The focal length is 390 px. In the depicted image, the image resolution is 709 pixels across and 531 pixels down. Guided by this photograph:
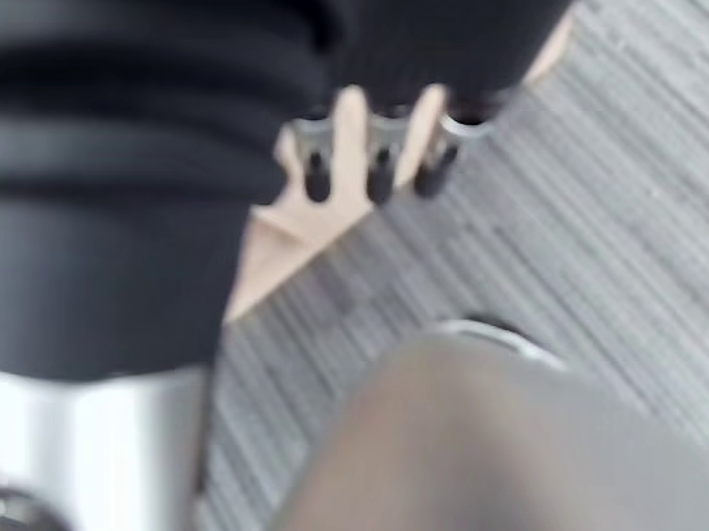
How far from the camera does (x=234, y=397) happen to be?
68.3 centimetres

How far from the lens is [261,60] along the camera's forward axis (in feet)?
0.155

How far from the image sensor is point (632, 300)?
55.6 centimetres

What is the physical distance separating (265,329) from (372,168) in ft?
1.902

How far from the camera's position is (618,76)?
583 mm

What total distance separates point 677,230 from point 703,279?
7.2 cm

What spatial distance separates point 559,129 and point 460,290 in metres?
0.272

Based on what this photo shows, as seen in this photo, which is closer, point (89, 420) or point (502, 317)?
point (89, 420)

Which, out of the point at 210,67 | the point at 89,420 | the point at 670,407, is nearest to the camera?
the point at 210,67

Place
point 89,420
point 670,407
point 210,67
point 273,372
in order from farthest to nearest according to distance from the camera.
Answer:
1. point 273,372
2. point 670,407
3. point 89,420
4. point 210,67

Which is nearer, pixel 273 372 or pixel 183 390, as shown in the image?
pixel 183 390

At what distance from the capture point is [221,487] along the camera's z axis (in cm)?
67.5

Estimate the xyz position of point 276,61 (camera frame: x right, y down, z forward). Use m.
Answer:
(-0.010, -0.025, 0.048)

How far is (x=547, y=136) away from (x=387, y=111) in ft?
1.880

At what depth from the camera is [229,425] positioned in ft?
2.233

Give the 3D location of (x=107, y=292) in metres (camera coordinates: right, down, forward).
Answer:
(-0.041, 0.005, 0.063)

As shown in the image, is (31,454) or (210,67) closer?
(210,67)

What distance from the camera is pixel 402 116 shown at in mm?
118

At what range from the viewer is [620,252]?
564 millimetres

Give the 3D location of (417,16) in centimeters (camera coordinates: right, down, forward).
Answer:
(1.0, -4.2, 6.8)

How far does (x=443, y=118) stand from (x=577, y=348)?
1.818 feet

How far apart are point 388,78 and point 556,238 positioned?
569 mm

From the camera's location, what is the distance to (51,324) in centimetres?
6.5
